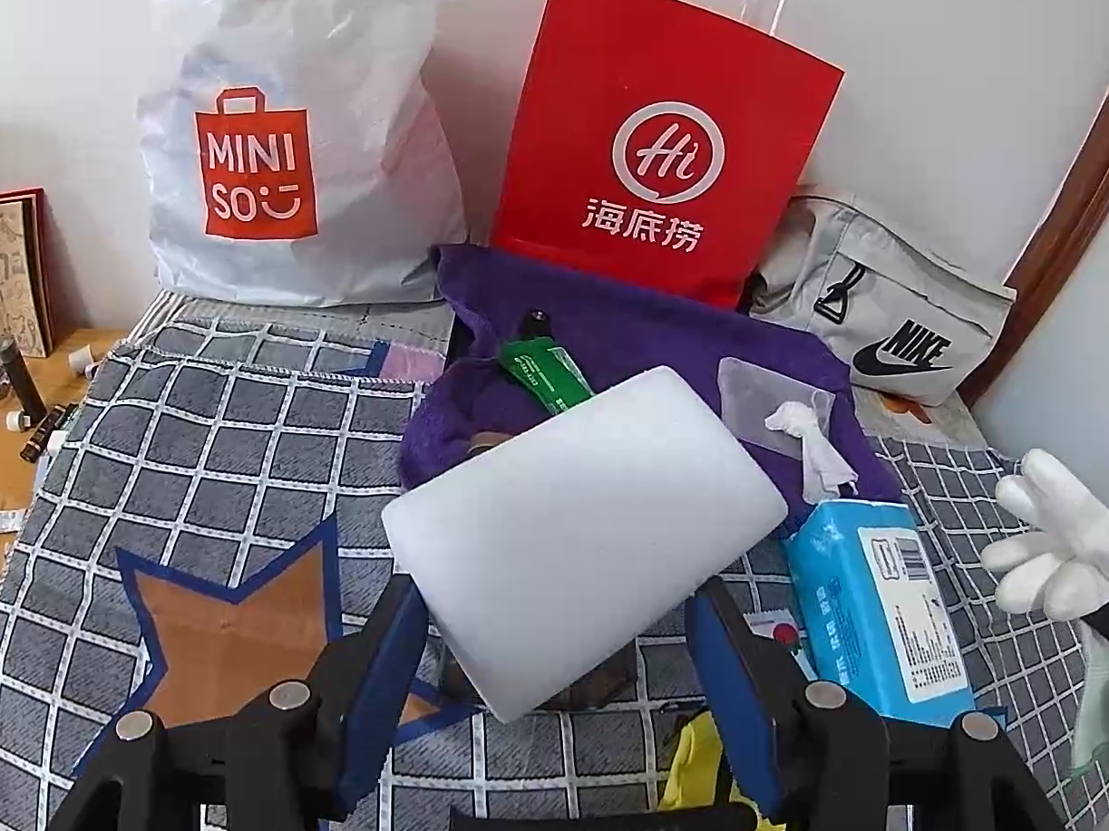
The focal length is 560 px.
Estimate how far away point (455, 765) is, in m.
0.223
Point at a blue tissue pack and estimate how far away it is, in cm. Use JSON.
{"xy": [870, 602], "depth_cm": 27.2}
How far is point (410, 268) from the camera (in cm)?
38.2
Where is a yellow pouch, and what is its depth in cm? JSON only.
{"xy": [698, 778], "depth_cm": 22.0}
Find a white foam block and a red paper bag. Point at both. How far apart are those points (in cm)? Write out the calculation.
White foam block: pixel (562, 541), depth: about 11.0 cm
Red paper bag: pixel (667, 123), depth: about 35.0 cm
Gap in the image plane: about 26.5 cm
Depth gap = 35.0 - 11.0 = 24.0 cm
Distance = sqrt(gap in the image plane^2 + depth gap^2) = sqrt(26.5^2 + 24.0^2) = 35.8 cm
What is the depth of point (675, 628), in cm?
29.9
